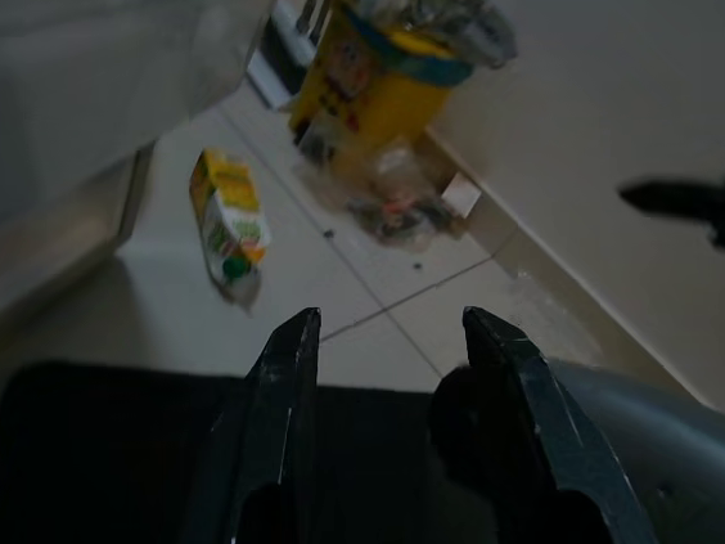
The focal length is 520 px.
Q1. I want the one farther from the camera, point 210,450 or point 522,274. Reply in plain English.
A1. Between point 210,450 and point 522,274, the greater distance from the camera belongs to point 522,274.

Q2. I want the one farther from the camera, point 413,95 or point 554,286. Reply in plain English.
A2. Between point 413,95 and point 554,286, the greater distance from the camera belongs to point 554,286.

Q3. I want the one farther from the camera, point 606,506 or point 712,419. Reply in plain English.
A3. Between point 606,506 and point 712,419, the greater distance from the camera belongs to point 712,419.

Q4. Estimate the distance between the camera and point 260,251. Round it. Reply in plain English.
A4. The distance from the camera to point 260,251 comes out to 69 cm.

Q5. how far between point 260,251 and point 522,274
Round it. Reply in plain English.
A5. A string stretched from point 260,251 to point 522,274 would measure 60 cm.

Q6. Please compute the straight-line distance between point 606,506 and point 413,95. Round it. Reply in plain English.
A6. distance from point 606,506 to point 413,95 is roughly 90 cm

